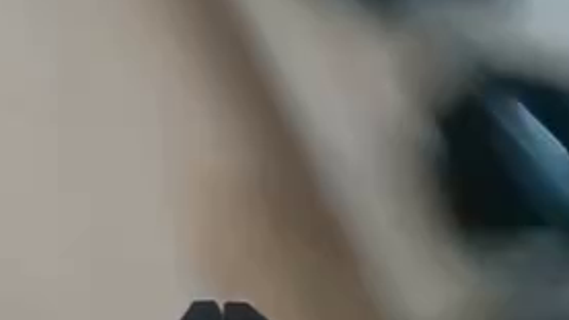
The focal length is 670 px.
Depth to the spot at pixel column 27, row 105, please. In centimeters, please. approx. 24.6 centimeters
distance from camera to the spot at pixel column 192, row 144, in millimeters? approx. 273 millimeters
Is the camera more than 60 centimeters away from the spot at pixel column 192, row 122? no
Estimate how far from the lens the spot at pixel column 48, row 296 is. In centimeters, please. approx. 20.9 centimeters
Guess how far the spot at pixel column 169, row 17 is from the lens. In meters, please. approx. 0.307 meters
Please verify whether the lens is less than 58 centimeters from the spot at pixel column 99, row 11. yes
